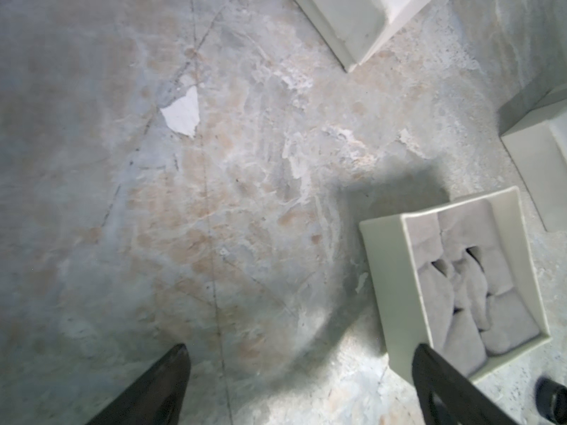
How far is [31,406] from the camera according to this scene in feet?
0.289

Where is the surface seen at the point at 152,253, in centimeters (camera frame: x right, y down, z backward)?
(-5.2, 1.5, -10.0)

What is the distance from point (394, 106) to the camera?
0.132 metres

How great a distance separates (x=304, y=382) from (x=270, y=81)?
0.134m

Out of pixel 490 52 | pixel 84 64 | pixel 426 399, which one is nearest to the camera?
pixel 426 399

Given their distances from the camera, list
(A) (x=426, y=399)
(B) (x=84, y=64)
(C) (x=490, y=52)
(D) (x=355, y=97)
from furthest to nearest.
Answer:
(C) (x=490, y=52) → (D) (x=355, y=97) → (B) (x=84, y=64) → (A) (x=426, y=399)

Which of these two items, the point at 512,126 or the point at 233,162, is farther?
the point at 512,126

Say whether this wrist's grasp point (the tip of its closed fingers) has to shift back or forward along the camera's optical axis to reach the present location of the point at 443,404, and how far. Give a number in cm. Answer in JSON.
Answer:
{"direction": "back", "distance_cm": 2.4}

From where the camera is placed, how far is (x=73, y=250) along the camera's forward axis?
9.5 centimetres

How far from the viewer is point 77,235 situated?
0.096m

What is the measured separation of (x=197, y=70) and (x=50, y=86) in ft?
0.176

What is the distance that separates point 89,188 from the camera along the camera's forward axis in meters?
0.098

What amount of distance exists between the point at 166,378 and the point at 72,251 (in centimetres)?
5.7

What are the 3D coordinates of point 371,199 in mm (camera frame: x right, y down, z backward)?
(47, -6, -124)

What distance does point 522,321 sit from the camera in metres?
0.108

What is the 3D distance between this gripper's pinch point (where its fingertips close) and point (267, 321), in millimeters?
21

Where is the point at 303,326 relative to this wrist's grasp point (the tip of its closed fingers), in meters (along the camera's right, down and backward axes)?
(0.002, -0.002, -0.016)

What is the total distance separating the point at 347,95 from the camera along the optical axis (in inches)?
4.95

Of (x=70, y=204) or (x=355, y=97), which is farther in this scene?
(x=355, y=97)

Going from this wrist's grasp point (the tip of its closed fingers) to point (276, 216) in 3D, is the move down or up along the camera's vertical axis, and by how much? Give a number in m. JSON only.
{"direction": "up", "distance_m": 0.050}

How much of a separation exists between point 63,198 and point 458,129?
0.201m

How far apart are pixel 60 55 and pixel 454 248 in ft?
0.605

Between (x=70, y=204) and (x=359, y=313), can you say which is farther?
(x=359, y=313)

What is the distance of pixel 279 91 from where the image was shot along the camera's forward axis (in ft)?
0.386

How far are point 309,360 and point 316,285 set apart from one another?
0.032 meters

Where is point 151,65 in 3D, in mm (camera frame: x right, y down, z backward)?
(-55, -58, -107)

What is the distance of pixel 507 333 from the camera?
0.341 feet
